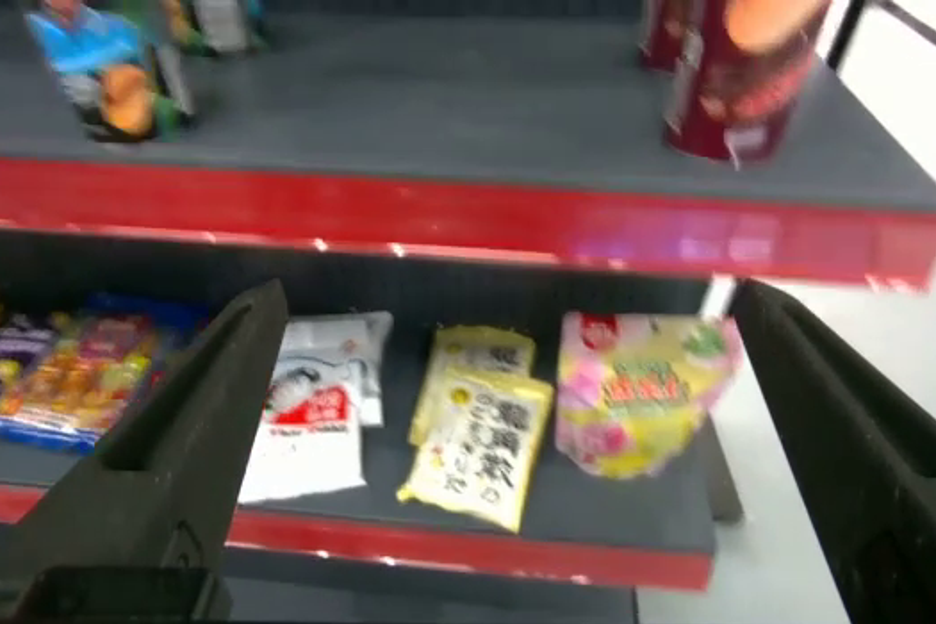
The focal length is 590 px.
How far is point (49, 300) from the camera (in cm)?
87.3
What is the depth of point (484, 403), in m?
0.710
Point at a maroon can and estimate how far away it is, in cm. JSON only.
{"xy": [744, 63], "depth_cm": 29.2}
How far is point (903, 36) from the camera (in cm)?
300.6
